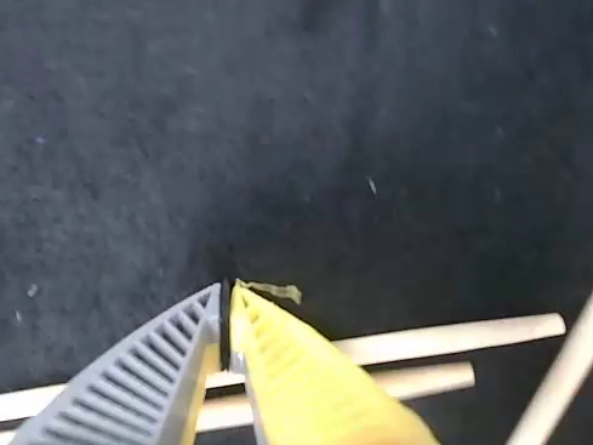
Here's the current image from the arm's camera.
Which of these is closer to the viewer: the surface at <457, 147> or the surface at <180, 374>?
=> the surface at <180, 374>
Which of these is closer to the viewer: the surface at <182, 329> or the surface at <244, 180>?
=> the surface at <182, 329>
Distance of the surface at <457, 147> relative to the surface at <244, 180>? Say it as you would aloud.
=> six centimetres
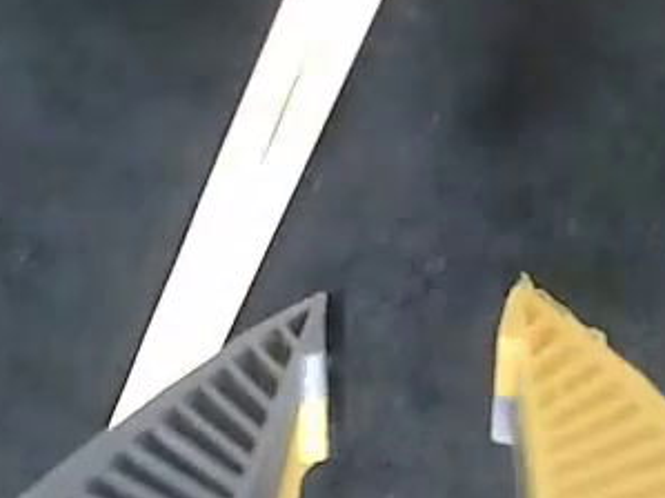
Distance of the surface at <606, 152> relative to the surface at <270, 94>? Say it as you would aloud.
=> five centimetres
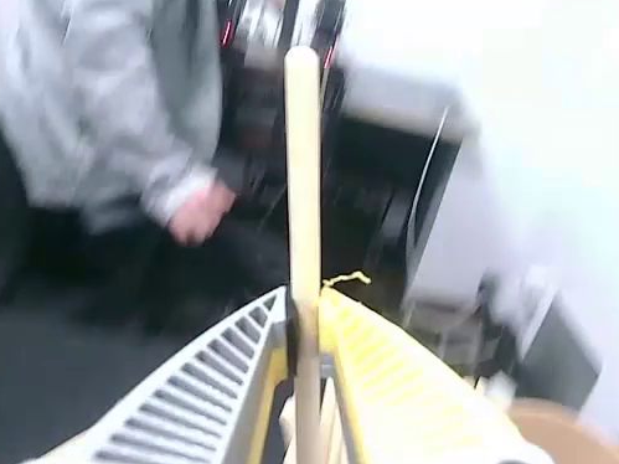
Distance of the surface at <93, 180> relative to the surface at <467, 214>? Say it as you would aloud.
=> one hundred ten centimetres
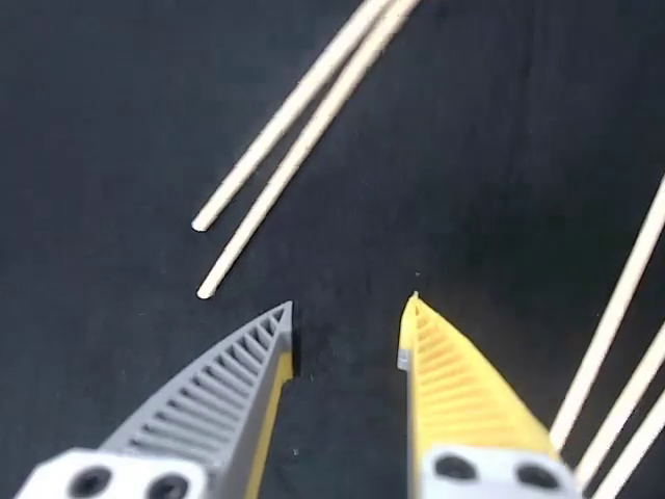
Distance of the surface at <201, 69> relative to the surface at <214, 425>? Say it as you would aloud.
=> nineteen centimetres
